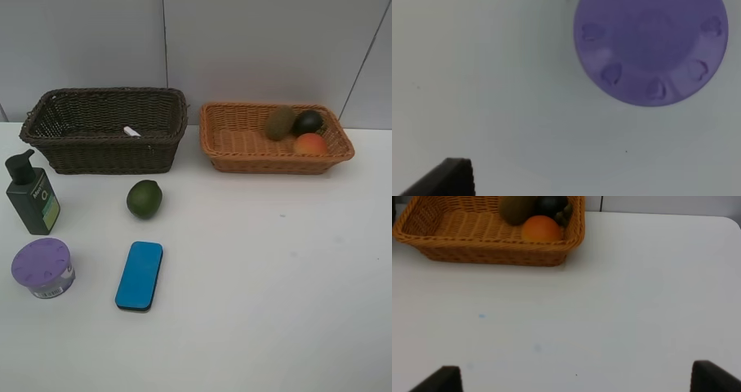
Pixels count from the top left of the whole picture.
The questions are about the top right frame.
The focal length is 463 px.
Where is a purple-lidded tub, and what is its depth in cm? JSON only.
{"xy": [650, 28], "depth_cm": 22.2}
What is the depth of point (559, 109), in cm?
26.9
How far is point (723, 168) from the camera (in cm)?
27.5
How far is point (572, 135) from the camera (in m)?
0.268
